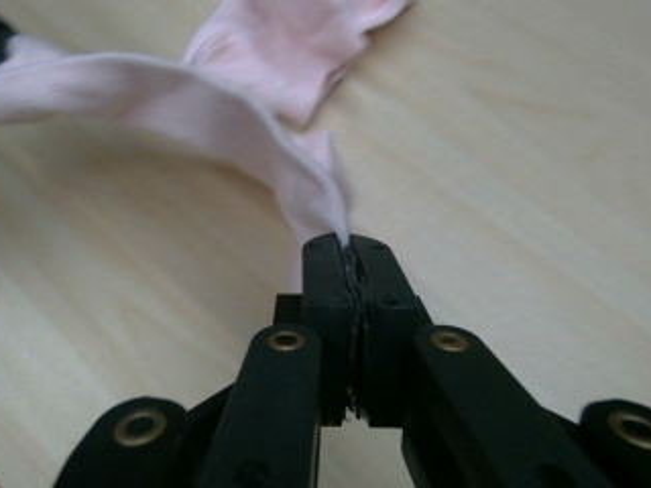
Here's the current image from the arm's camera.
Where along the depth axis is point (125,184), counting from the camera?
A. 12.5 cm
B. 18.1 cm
B.
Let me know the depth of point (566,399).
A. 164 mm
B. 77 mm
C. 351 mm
A.
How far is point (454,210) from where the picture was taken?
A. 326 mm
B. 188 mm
B.
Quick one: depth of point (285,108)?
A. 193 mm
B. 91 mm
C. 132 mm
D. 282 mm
A.
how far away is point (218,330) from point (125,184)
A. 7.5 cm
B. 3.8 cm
A.
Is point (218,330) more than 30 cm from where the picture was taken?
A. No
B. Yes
A.
